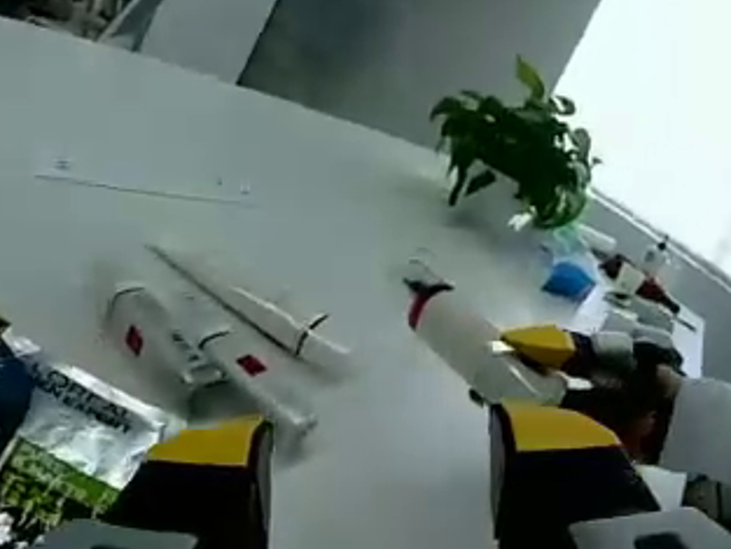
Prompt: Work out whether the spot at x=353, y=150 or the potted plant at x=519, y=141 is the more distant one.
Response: spot at x=353, y=150

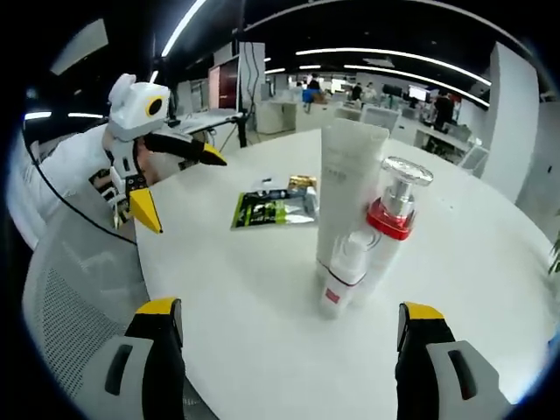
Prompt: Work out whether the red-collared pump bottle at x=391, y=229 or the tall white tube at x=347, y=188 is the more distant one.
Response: tall white tube

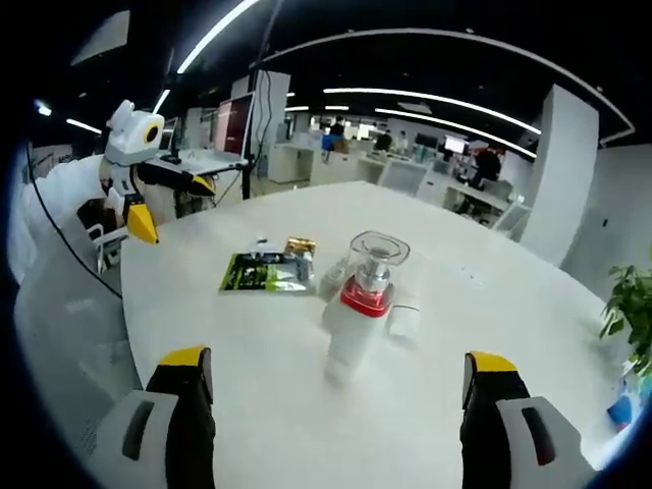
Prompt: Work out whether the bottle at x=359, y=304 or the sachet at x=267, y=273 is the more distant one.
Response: sachet

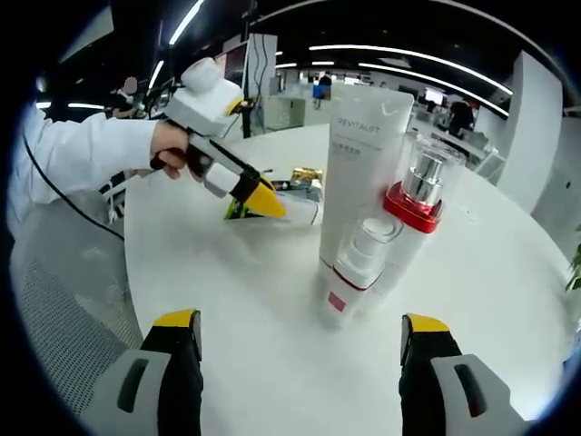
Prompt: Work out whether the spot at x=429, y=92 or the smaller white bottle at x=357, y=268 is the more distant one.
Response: spot at x=429, y=92

